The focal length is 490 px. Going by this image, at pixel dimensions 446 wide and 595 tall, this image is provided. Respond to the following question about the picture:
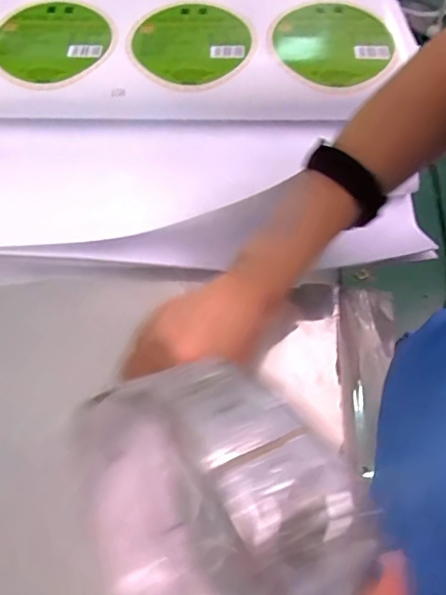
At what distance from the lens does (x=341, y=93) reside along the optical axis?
1.714 ft

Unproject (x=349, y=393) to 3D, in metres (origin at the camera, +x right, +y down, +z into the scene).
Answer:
(0.111, 0.084, 0.430)

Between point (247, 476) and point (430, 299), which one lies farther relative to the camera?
point (430, 299)

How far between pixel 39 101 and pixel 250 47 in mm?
241

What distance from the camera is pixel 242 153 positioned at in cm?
56.4

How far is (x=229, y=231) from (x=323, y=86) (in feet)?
0.69

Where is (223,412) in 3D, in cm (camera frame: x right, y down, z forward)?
(0.0, 4.6, 19.4)

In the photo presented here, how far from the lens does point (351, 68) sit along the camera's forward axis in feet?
1.74

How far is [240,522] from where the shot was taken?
0.16 metres

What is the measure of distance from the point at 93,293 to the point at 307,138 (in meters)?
0.29

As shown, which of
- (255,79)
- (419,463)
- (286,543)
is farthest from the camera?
(255,79)

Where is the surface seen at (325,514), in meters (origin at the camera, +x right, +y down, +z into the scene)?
(0.036, 0.077, 0.174)

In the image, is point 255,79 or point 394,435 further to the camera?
point 255,79

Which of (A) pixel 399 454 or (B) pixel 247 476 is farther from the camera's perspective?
(A) pixel 399 454

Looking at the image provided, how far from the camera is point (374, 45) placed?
543mm

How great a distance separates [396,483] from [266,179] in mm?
373

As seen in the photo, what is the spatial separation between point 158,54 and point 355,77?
0.22 meters

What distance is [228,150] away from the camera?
56.3cm

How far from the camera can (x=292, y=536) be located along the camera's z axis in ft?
0.54

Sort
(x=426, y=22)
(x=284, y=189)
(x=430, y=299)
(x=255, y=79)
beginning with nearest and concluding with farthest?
(x=284, y=189)
(x=255, y=79)
(x=430, y=299)
(x=426, y=22)

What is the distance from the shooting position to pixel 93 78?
524mm

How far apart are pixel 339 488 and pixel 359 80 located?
1.560ft

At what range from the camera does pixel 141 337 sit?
1.286ft
